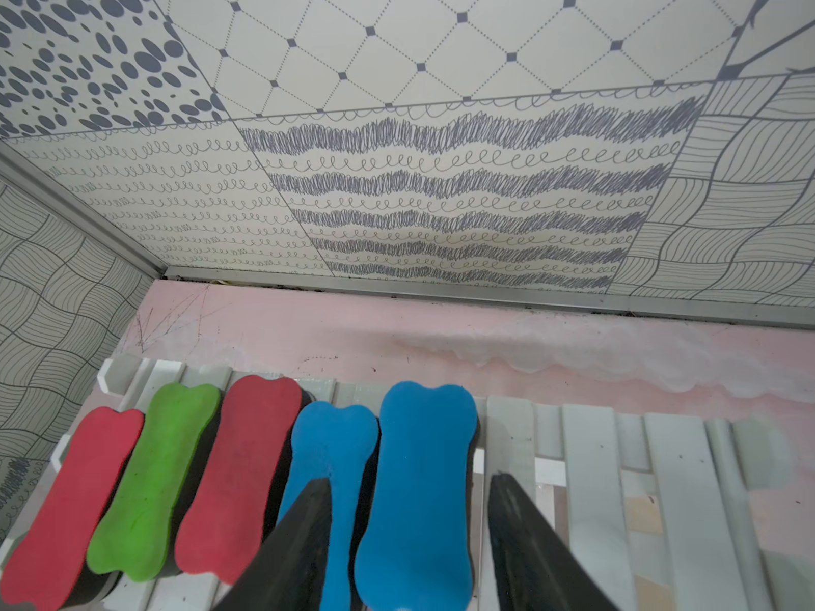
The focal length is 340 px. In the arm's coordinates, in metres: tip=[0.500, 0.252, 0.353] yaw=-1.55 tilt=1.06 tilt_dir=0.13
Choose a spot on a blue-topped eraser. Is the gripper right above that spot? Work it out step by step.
Blue-topped eraser: pixel (412, 567)
Going straight down, the gripper lands at: (424, 504)
Gap right in the image ≈ -0.004 m
Gap up in the image ≈ -0.017 m
Image right, in the arm's axes = (cos(yaw), sin(yaw)) = (cos(-1.55), sin(-1.55)) = (0.021, -1.000)
Image up, in the arm's axes = (-sin(yaw), cos(yaw)) = (1.000, 0.021)
Move = gap right × image right + gap up × image up = -0.004 × (0.021, -1.000) + (-0.017) × (1.000, 0.021) = (-0.017, 0.004) m
Target = tip + move = (0.500, 0.252) + (-0.017, 0.004) = (0.483, 0.256) m
Distance to move = √((-0.017)² + 0.004²) = 0.017 m
Lined up (within 0.02 m)? 0.017 < 0.02, so yes
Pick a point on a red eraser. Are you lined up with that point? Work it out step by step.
Red eraser: pixel (219, 535)
Going straight down, the gripper lands at: (424, 504)
Gap right in the image ≈ -0.078 m
Gap up in the image ≈ -0.008 m
Image right, in the arm's axes = (cos(yaw), sin(yaw)) = (cos(-1.55), sin(-1.55)) = (0.021, -1.000)
Image up, in the arm's axes = (-sin(yaw), cos(yaw)) = (1.000, 0.021)
Move = gap right × image right + gap up × image up = -0.078 × (0.021, -1.000) + (-0.008) × (1.000, 0.021) = (-0.010, 0.078) m
Target = tip + move = (0.500, 0.252) + (-0.010, 0.078) = (0.490, 0.330) m
Distance to move = √((-0.010)² + 0.078²) = 0.079 m
Lined up (within 0.02 m)? 0.079 ≥ 0.02, so no
